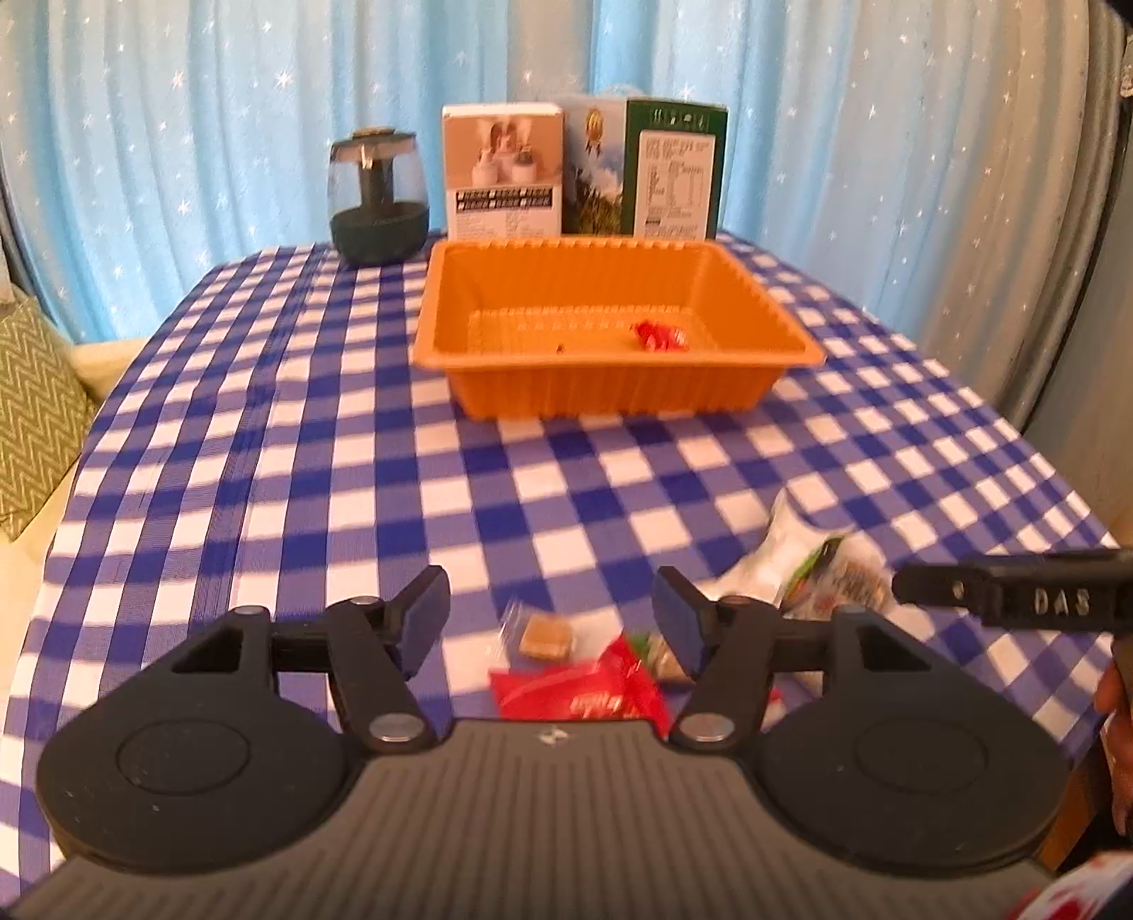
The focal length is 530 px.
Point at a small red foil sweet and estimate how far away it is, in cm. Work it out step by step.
Pixel: (655, 337)
Opposite edges: (637, 336), (685, 335)
Apparent span = √((685 − 637)² + (336 − 335)²) = 48 px
Actual span ≈ 3.9 cm
Depth = focal length × actual span / apparent span = 530 × 3.9 / 48 = 43.1 cm
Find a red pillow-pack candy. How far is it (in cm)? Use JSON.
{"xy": [611, 685], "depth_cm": 18.8}
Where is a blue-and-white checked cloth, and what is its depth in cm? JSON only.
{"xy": [273, 455], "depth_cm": 32.2}
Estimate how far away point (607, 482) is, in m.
0.316
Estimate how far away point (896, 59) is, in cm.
58.8
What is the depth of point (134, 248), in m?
0.821
